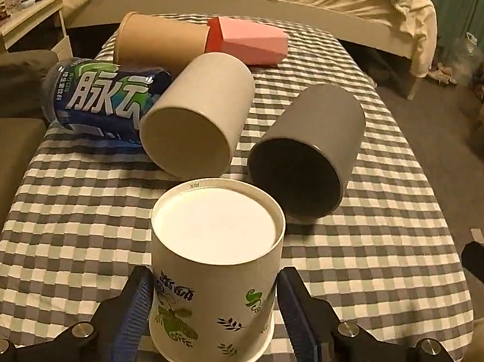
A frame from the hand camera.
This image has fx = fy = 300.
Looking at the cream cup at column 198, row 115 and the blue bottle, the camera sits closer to the cream cup.
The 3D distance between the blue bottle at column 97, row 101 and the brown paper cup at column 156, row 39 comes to 9.3cm.
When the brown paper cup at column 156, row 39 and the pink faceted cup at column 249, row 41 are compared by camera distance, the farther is the pink faceted cup.
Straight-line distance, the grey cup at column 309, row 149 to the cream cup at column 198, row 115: 7.4cm.
